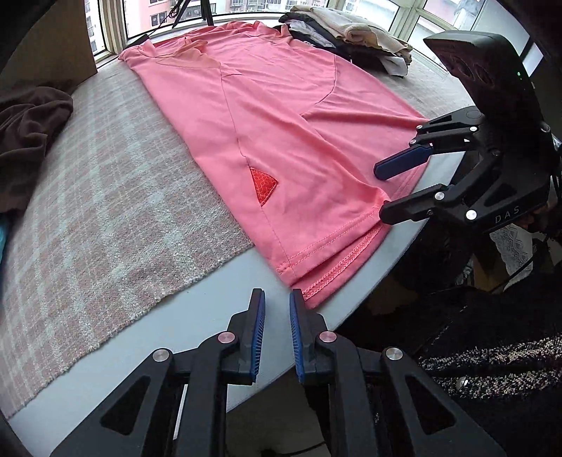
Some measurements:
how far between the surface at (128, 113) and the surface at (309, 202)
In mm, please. About 240 millimetres
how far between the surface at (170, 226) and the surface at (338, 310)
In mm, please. About 127 millimetres
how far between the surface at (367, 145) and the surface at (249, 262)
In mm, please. About 167 millimetres
